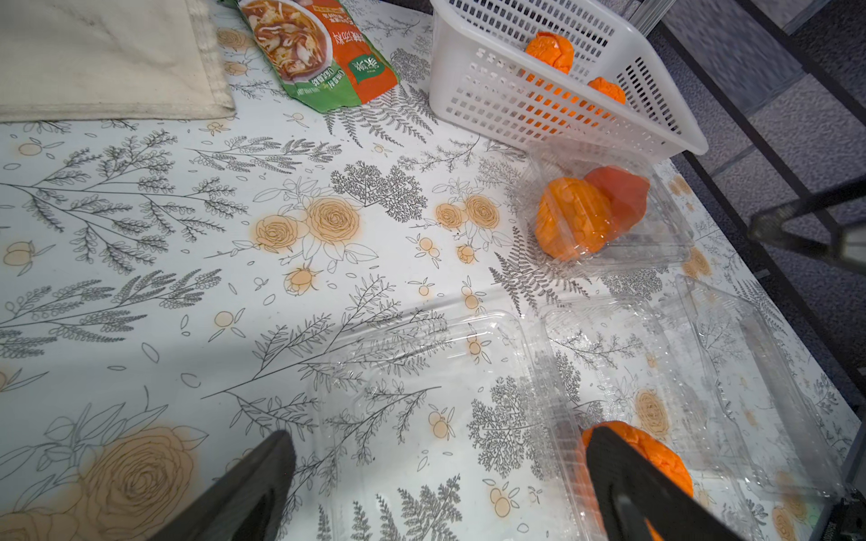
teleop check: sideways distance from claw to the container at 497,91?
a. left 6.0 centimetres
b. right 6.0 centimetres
b
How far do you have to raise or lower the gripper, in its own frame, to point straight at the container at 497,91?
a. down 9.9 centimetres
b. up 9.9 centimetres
b
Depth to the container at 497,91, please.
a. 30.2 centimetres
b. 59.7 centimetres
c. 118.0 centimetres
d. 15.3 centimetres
a
